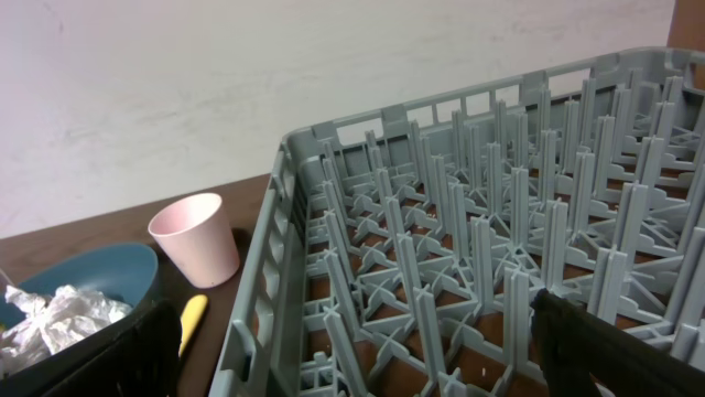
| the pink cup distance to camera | 34.7 centimeters |
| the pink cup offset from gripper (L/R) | left: 14.2 centimeters |
